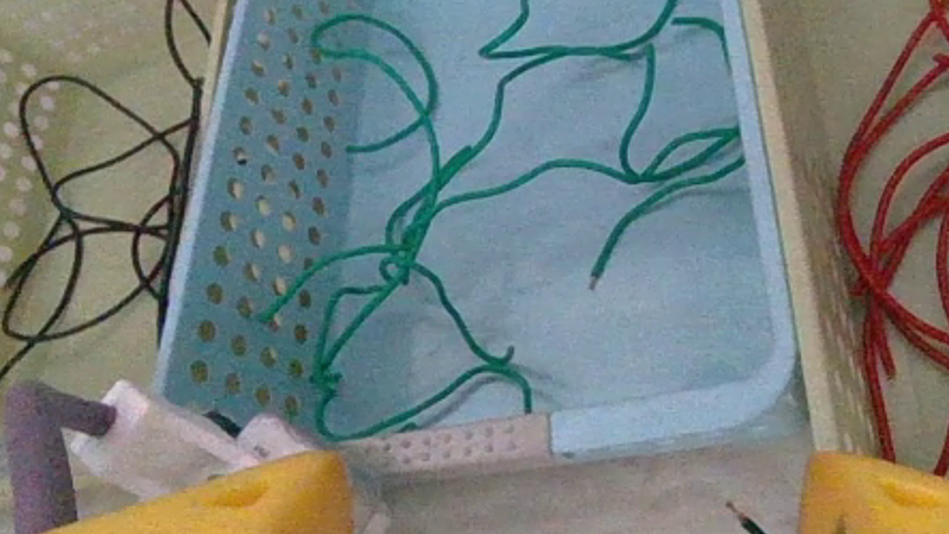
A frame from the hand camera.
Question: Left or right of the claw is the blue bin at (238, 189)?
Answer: left

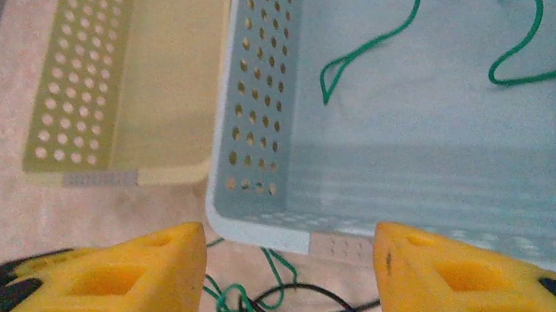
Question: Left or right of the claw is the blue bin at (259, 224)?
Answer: left

